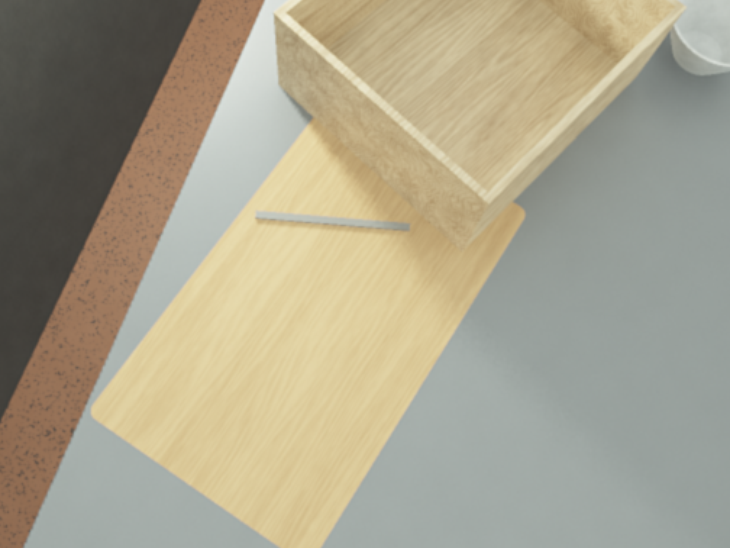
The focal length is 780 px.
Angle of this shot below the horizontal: 72 degrees
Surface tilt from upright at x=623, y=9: 0 degrees
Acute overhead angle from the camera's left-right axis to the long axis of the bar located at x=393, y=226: 4 degrees
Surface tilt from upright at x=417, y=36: 90 degrees
